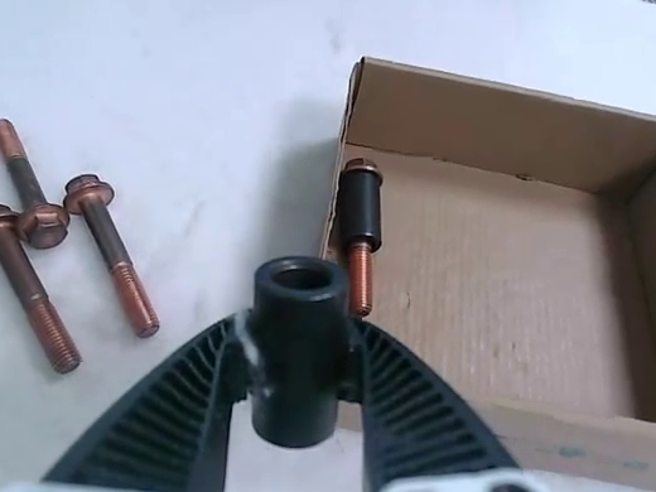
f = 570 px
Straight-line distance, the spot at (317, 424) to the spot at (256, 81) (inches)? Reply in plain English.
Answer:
Straight-line distance, the spot at (317, 424) to the spot at (256, 81): 9.6 in.
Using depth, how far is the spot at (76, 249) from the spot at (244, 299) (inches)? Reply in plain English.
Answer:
From the spot at (76, 249) to the spot at (244, 299) it is 2.9 in.
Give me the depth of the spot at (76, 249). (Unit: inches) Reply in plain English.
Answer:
The camera is separated from the spot at (76, 249) by 9.4 in.
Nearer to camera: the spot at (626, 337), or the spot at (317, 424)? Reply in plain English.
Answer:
Comparing the spot at (626, 337) and the spot at (317, 424), the smaller distance from the camera belongs to the spot at (317, 424).
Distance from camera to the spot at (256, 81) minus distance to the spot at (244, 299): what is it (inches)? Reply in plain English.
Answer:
The spot at (256, 81) sits deeper in the scene than the spot at (244, 299), by 3.3 in.
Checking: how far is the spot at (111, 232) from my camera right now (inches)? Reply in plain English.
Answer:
The spot at (111, 232) is at a depth of 9.2 in.
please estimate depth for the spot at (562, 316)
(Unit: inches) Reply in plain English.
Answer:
Along the camera's viewing axis, the spot at (562, 316) is 10.1 in out.
